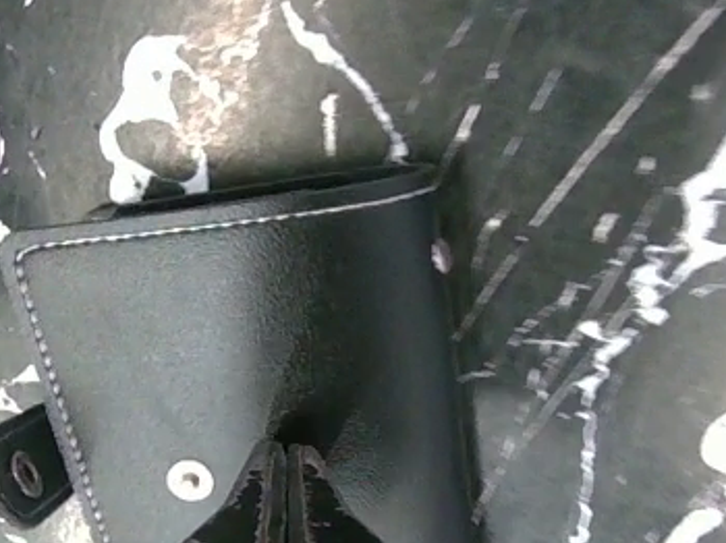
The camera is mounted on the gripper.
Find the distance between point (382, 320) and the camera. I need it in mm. 141mm
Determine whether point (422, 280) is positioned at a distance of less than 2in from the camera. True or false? False
